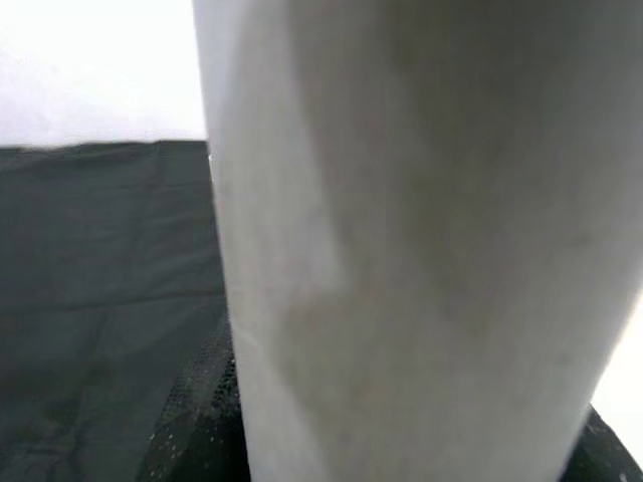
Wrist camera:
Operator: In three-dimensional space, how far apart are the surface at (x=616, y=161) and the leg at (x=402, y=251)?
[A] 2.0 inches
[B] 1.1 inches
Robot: B
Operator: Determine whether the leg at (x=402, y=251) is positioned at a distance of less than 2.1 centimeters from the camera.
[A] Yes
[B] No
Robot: B
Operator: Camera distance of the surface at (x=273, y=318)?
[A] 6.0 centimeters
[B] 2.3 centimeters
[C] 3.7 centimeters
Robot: A
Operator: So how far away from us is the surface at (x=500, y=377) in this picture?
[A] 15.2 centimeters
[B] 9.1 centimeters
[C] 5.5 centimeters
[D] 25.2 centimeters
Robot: C
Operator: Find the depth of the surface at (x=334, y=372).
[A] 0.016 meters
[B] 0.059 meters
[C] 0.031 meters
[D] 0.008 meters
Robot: B
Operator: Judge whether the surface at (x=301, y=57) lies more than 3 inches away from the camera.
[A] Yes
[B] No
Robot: B
